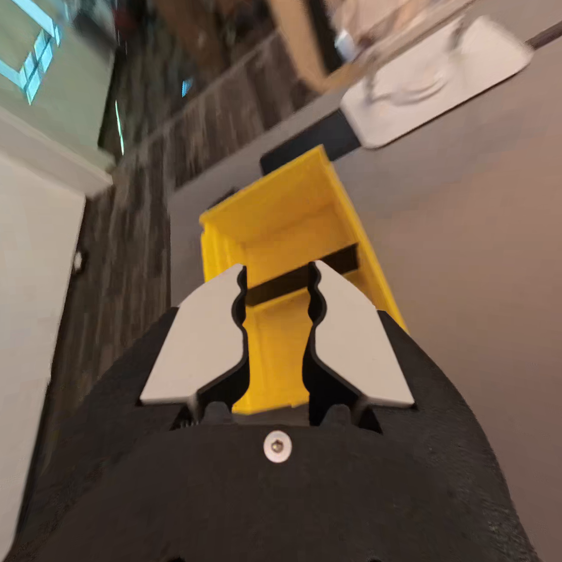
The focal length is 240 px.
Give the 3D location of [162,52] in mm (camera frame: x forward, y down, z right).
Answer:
(3338, -3234, -1680)

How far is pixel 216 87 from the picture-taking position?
225.4 cm

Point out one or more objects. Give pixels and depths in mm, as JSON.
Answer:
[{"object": "worktop", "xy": [456, 273], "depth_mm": 286}]

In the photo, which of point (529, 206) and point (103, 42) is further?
point (103, 42)

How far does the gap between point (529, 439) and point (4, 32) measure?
529.5 cm

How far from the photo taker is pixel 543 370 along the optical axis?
0.229m

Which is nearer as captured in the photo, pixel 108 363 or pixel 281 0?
pixel 281 0

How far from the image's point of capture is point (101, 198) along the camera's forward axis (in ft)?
8.952

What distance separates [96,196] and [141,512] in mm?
3709

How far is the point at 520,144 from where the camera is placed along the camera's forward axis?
0.296m

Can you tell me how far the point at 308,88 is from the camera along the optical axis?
1618 mm

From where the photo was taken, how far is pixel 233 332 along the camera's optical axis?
0.082 m

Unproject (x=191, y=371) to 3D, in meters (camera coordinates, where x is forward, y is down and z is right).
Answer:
(0.068, 0.026, -0.026)

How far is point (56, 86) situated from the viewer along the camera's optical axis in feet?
9.945

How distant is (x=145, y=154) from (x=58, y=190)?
1.029 metres

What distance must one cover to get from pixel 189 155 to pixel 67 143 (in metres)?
1.606

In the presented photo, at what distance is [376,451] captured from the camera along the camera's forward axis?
49mm

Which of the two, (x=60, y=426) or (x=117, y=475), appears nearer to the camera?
(x=117, y=475)
